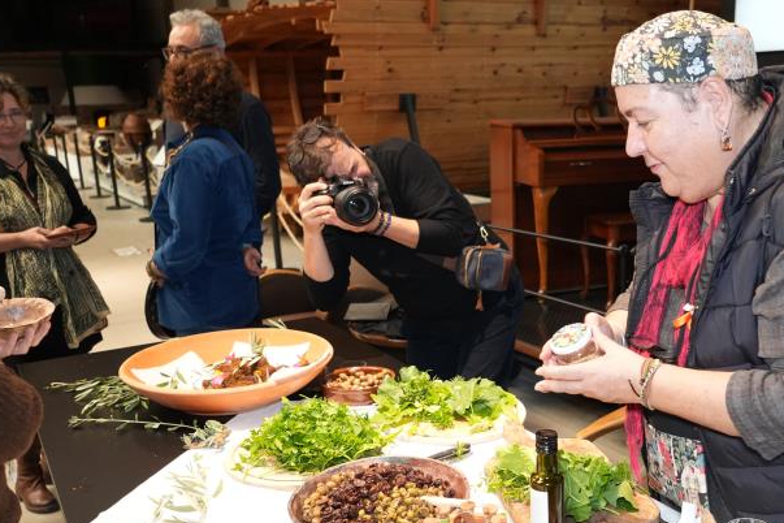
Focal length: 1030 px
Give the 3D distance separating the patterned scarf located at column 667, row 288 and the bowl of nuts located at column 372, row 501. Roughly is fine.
55 centimeters.
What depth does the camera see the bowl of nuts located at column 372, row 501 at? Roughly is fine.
149 centimeters.
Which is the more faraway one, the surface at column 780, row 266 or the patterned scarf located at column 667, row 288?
The patterned scarf located at column 667, row 288.
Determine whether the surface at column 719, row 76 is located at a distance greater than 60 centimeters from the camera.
Yes.
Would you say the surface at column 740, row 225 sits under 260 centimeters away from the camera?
Yes.
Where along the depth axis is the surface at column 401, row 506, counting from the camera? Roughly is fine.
147 centimeters.
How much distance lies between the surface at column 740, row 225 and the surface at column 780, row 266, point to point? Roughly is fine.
10 centimeters.
